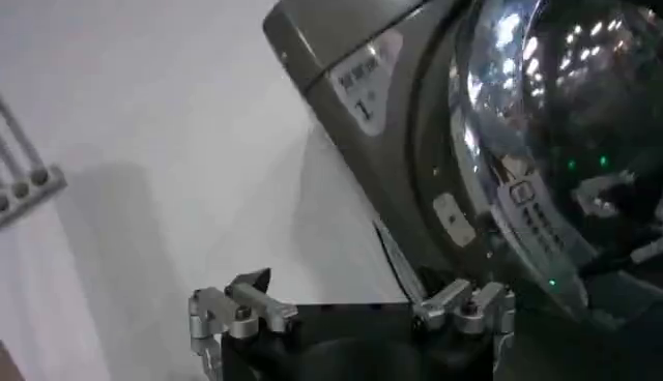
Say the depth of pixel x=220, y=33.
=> 1.31 metres or so.
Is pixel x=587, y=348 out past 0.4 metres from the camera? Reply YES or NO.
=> YES.
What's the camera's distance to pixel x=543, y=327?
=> Around 0.51 metres.
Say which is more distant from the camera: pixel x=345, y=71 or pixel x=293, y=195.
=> Pixel x=293, y=195 is more distant.
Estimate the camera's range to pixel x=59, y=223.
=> The depth is 1.33 metres.
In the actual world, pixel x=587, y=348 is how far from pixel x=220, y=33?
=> Just about 1.43 metres.
